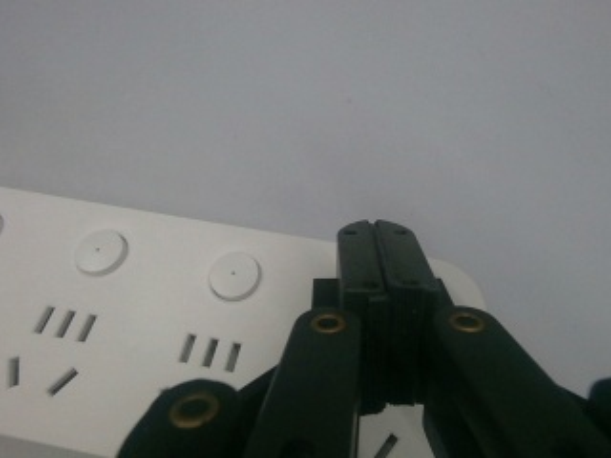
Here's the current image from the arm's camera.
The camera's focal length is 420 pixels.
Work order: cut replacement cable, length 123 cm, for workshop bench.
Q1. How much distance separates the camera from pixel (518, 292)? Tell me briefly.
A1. Depth: 0.149 meters.

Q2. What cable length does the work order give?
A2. 123 cm

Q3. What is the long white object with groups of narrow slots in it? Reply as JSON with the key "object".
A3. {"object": "power strip"}

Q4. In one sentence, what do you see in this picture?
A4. My closed black gripper is in front of a white power strip on a plain grey surface.

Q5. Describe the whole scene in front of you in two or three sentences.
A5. A white power strip with slotted sockets and round buttons lies on a plain, pale grey surface. My black gripper reaches in from the bottom of the view, with its jaws closed over the right-hand part of the strip.

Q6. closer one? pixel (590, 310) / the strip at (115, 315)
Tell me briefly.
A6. the strip at (115, 315)

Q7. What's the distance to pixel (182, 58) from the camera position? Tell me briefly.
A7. Roughly 0.218 meters from the viewpoint.

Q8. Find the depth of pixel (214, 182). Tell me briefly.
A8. Somewhere near 0.179 meters.

